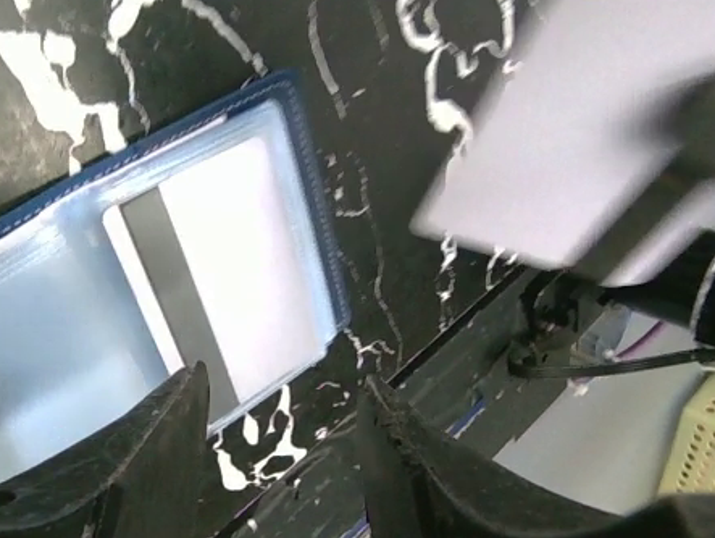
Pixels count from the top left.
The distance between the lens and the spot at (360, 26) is 22.0 centimeters.
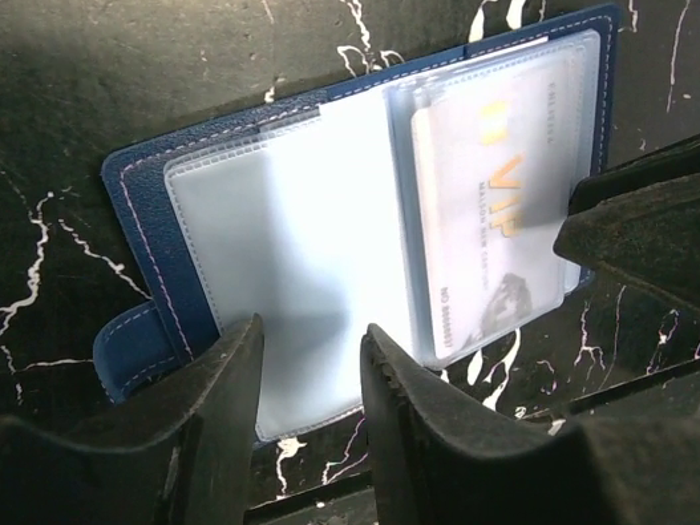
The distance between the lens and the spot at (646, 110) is 20.0 centimeters.
